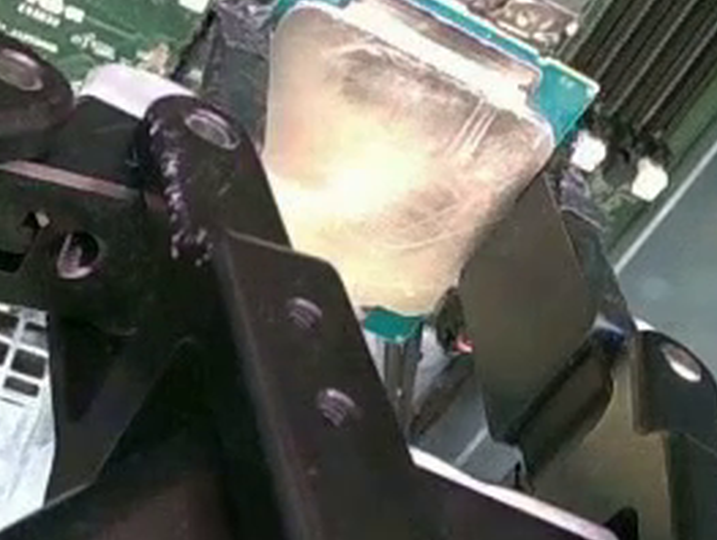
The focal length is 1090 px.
Prompt: How far is point (462, 429) from the cpu at (396, 137)?
A: 25.6 cm
B: 52.4 cm
Response: A: 25.6 cm

Prompt: I'd like the distance from the camera to the cpu at (396, 137).
A: 23.8 cm
B: 8.8 cm
C: 39.2 cm
D: 14.5 cm
Response: D: 14.5 cm

Prompt: I need the actual distance from point (203, 437) to point (205, 246), not the on-screen one.
Response: 1.8 cm

Prompt: Compare the depth of point (134, 61) and point (462, 527). Which is farther?
A: point (462, 527)
B: point (134, 61)
Response: B: point (134, 61)

Prompt: Distance from camera to point (462, 429) minus distance to point (203, 437): what is it?
A: 30.8 cm
B: 49.6 cm
Response: A: 30.8 cm

